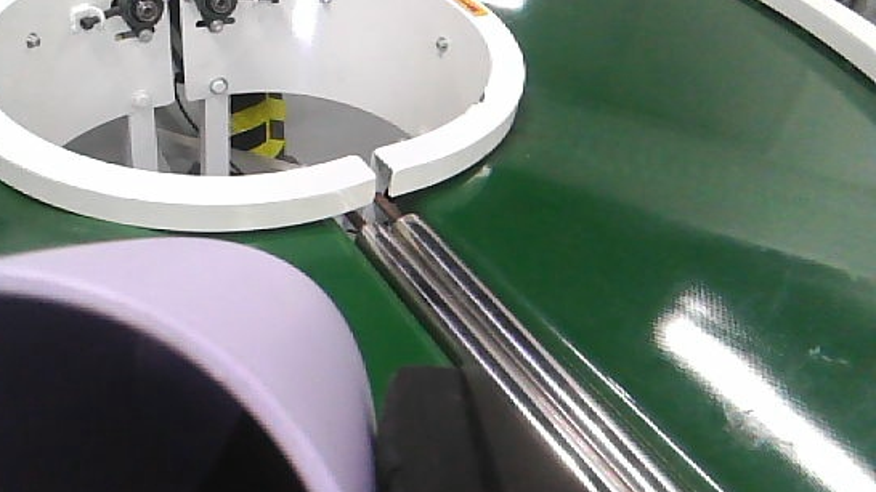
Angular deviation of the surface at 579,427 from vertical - 88°
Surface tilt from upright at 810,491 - 90°
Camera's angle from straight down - 50°
